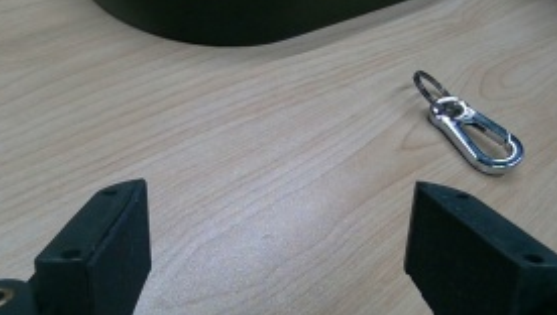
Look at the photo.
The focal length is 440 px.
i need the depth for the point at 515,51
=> 295mm
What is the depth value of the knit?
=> Not in the image
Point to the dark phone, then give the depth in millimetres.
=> No dark phone in view
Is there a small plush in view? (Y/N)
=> N
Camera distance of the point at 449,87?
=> 249mm
